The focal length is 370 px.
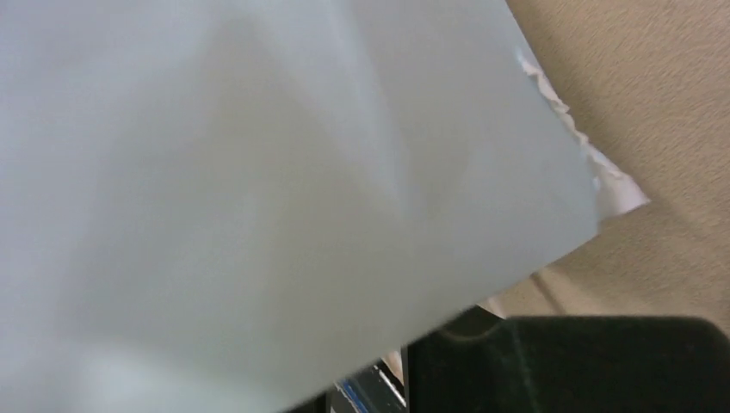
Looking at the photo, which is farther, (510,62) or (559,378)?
(510,62)

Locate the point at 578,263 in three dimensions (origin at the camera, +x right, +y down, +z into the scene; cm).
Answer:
(7.4, 1.9, 13.3)

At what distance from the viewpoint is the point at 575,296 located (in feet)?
0.453

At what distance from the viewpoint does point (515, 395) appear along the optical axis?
0.035m

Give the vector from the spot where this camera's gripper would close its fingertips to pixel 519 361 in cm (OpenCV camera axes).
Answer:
(1.5, -0.2, -11.5)

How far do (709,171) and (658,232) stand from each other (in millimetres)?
22

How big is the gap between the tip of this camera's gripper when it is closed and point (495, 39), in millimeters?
88

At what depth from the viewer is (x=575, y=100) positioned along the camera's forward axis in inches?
4.56

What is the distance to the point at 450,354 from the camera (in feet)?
0.155

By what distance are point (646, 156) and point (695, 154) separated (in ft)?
0.036

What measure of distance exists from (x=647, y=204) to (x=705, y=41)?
45mm

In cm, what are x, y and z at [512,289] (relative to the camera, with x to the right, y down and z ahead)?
(6.0, 3.3, 15.9)

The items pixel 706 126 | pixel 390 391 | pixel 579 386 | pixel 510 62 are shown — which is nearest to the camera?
pixel 579 386

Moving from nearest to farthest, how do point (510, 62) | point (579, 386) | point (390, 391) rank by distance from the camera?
1. point (579, 386)
2. point (510, 62)
3. point (390, 391)

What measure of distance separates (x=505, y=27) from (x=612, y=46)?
1.25 inches

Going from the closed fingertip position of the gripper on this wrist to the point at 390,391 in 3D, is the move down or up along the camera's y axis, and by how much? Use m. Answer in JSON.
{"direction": "down", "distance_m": 0.110}

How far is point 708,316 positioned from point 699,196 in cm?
3.7

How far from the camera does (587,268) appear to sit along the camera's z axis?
131 millimetres

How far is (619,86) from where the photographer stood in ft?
0.347

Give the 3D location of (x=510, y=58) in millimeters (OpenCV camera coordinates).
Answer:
(45, -50, 119)

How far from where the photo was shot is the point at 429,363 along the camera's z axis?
63 mm

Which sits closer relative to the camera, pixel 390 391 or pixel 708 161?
pixel 708 161

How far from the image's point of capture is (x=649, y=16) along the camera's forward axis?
0.315ft

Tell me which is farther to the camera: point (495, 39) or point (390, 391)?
point (390, 391)

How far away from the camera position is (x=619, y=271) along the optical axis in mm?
123
